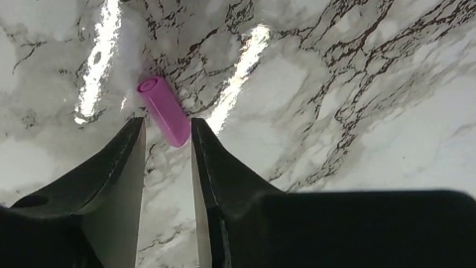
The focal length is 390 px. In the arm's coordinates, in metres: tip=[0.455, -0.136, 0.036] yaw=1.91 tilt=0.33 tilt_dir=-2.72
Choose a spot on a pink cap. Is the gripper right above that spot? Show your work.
Pink cap: at (159, 99)
Going straight down, the gripper lands at: (168, 110)
Error right in the picture ≈ -0.004 m
Error up in the picture ≈ 0.006 m
Picture right, in the arm's axes = (cos(yaw), sin(yaw)) = (cos(1.91), sin(1.91)) = (-0.333, 0.943)
Picture up, in the arm's axes = (-sin(yaw), cos(yaw)) = (-0.943, -0.333)
Move = error right × picture right + error up × picture up = -0.004 × (-0.333, 0.943) + 0.006 × (-0.943, -0.333) = (-0.004, -0.006) m
New position = tip + move = (0.455, -0.136) + (-0.004, -0.006) = (0.451, -0.142) m
Length of the move = √((-0.004)² + (-0.006)²) = 0.007 m
Lined up (within 0.02 m)? 0.007 < 0.02, so yes
